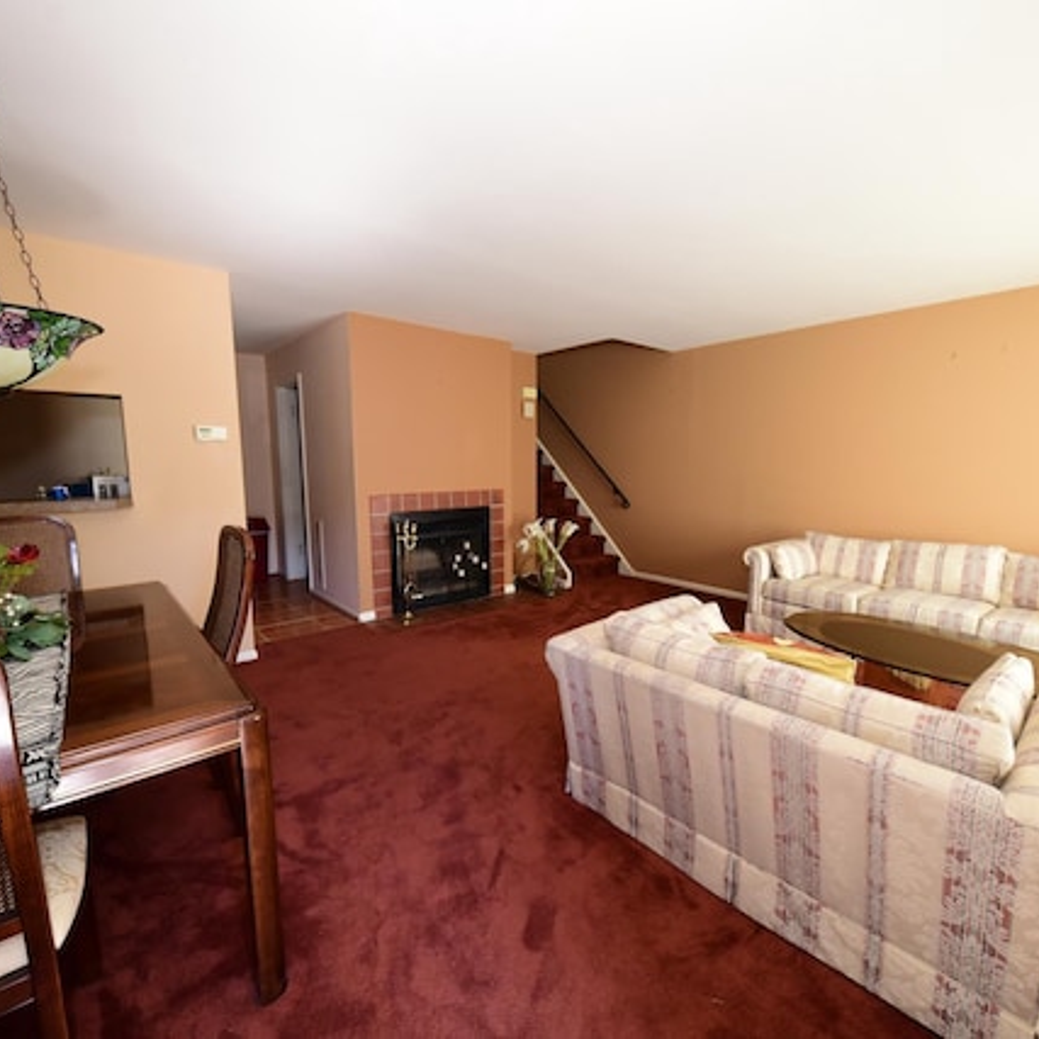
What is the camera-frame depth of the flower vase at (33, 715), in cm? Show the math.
Edges: (25, 658), (50, 803)
True span across the view ~ 29.7 cm
Span in pixels = sqrt((50 - 25)**2 + (803 - 658)**2) = 147 px
Focal length ~ 540 px
Distance = focal length * true span / span in pixels = 540 * 29.7 / 147 = 109.1 cm
